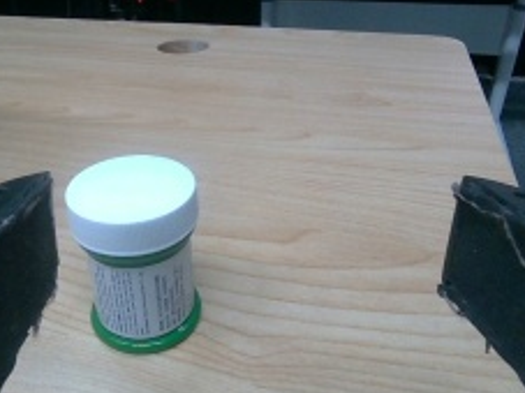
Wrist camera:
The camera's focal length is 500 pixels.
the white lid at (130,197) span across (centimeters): 4
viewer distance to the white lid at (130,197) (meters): 0.15
